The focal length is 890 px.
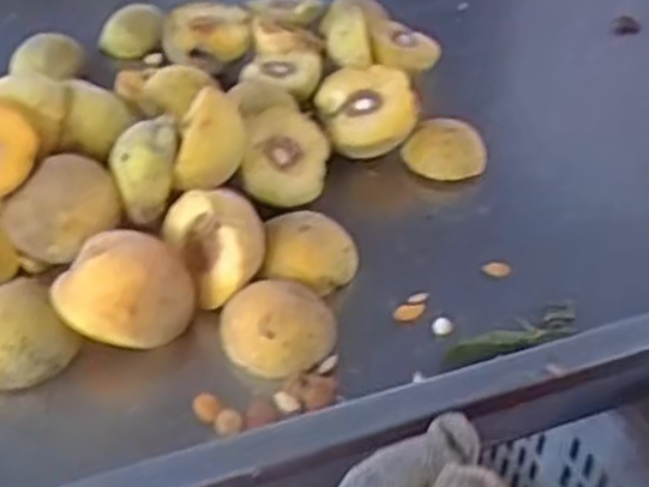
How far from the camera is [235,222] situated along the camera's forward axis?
0.519 metres

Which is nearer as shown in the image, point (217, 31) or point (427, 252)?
point (427, 252)

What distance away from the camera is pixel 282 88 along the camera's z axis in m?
0.710

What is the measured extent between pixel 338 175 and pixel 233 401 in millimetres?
232

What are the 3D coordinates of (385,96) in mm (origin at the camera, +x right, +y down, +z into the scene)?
(46, -110, 672)

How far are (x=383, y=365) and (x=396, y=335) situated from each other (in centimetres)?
2.8

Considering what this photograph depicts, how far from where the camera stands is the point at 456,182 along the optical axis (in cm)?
66.8

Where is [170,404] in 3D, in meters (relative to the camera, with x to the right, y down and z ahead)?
(-0.086, 0.091, 0.504)

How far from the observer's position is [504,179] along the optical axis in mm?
669

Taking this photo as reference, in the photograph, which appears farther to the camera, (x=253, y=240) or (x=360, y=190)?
(x=360, y=190)

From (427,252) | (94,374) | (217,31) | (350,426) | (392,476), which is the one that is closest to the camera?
(392,476)

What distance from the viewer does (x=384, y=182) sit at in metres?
0.678

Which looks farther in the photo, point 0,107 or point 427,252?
point 427,252

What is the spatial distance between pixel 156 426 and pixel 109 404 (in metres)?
0.031

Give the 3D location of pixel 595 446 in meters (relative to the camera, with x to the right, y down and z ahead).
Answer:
(0.203, 0.152, 0.668)

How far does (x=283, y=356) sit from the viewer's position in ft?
1.631

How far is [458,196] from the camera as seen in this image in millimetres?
668

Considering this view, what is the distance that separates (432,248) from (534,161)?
0.374ft

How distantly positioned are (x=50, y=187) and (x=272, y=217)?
0.136 m

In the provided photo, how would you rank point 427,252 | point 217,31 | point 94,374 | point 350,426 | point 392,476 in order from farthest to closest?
point 217,31 → point 427,252 → point 94,374 → point 350,426 → point 392,476

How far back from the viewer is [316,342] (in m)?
0.507

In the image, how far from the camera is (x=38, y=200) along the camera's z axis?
21.46 inches

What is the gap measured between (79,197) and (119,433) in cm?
14.8
